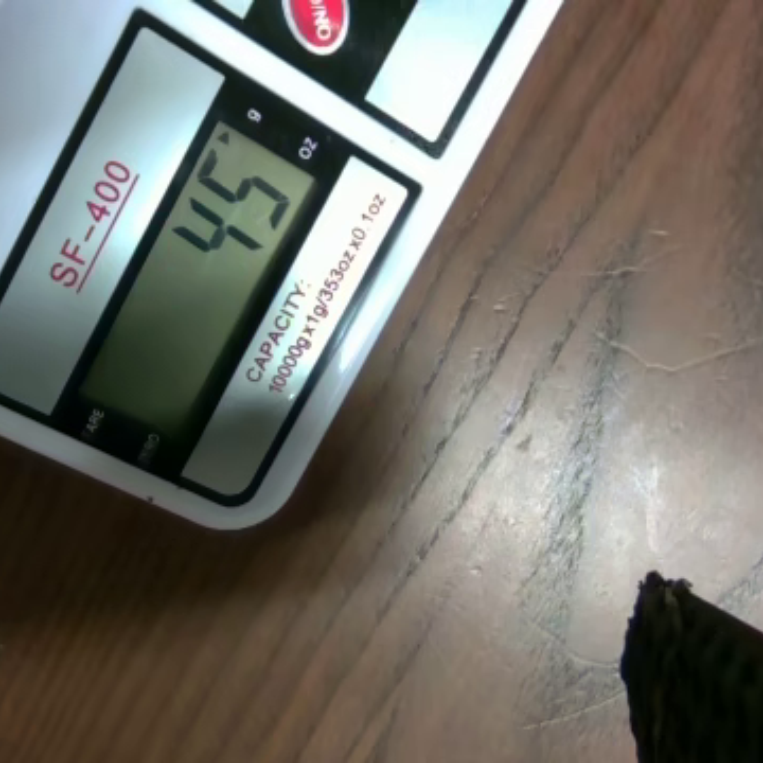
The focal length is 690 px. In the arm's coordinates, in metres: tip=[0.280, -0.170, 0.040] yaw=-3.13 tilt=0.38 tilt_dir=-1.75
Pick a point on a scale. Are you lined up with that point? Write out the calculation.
Scale: at (102, 246)
Spot straight below the gripper: (289, 521)
Error right in the picture ≈ -0.032 m
Error up in the picture ≈ 0.054 m
Picture right, in the arm's axes = (cos(yaw), sin(yaw)) = (cos(-3.13), sin(-3.13)) = (-1.000, -0.012)
Picture up, in the arm's axes = (-sin(yaw), cos(yaw)) = (0.012, -1.000)
Move = error right × picture right + error up × picture up = -0.032 × (-1.000, -0.012) + 0.054 × (0.012, -1.000) = (0.033, -0.054) m
New position = tip + move = (0.280, -0.170) + (0.033, -0.054) = (0.313, -0.224) m
Length of the move = √(0.033² + (-0.054)²) = 0.063 m
Lined up (within 0.02 m)? 0.063 ≥ 0.02, so no
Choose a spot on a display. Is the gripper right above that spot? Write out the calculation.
Display: at (202, 282)
Spot straight below the gripper: (289, 521)
Error right in the picture ≈ -0.016 m
Error up in the picture ≈ 0.048 m
Picture right, in the arm's axes = (cos(yaw), sin(yaw)) = (cos(-3.13), sin(-3.13)) = (-1.000, -0.012)
Picture up, in the arm's axes = (-sin(yaw), cos(yaw)) = (0.012, -1.000)
Move = error right × picture right + error up × picture up = -0.016 × (-1.000, -0.012) + 0.048 × (0.012, -1.000) = (0.017, -0.048) m
New position = tip + move = (0.280, -0.170) + (0.017, -0.048) = (0.297, -0.218) m
Length of the move = √(0.017² + (-0.048)²) = 0.051 m
Lined up (within 0.02 m)? 0.051 ≥ 0.02, so no
